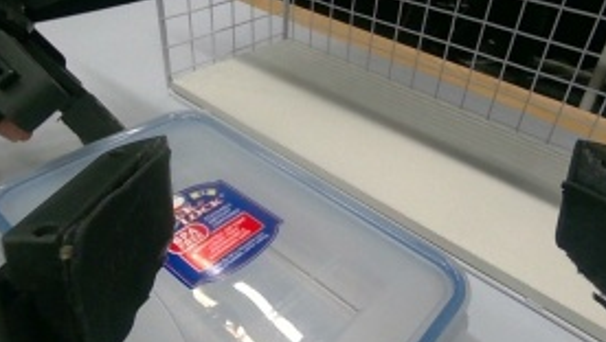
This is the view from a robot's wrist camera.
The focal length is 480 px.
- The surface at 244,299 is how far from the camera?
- 218 mm
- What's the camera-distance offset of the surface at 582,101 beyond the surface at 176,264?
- 198 mm
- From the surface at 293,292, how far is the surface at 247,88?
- 243 mm
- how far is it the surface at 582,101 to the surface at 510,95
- 64 mm
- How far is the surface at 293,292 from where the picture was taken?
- 220 mm
